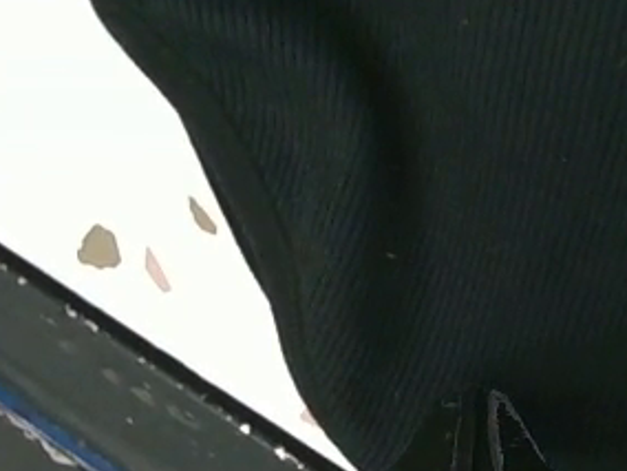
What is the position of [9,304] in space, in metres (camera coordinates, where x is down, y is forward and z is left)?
(0.021, 0.278, 0.088)

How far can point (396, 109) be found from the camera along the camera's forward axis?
0.491 feet

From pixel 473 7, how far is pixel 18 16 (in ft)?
0.399

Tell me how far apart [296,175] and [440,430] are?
0.063 metres

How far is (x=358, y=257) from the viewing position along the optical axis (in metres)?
0.160

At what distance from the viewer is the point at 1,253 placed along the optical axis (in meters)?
0.270

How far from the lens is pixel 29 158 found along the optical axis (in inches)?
9.41

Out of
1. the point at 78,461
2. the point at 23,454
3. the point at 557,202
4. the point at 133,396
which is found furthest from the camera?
the point at 23,454

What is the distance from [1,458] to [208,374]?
0.130 m

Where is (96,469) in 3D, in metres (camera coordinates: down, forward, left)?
(0.076, 0.292, 0.069)

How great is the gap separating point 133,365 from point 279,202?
10.4cm

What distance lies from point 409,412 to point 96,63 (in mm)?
103

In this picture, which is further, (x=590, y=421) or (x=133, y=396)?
(x=133, y=396)

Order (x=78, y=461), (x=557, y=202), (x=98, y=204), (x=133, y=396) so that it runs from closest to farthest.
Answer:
(x=557, y=202) → (x=98, y=204) → (x=133, y=396) → (x=78, y=461)

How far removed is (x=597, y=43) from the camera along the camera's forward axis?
0.122 metres

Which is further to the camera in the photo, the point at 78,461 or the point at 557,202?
the point at 78,461

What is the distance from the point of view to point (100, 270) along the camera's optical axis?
0.245 metres

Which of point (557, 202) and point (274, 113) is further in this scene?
point (274, 113)

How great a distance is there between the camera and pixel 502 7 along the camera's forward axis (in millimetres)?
129

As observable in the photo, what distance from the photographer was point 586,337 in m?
0.142

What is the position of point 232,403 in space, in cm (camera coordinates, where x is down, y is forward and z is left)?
(4.5, 24.0, 2.1)

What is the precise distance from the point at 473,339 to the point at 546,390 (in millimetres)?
16

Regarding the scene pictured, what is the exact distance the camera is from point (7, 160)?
245 mm
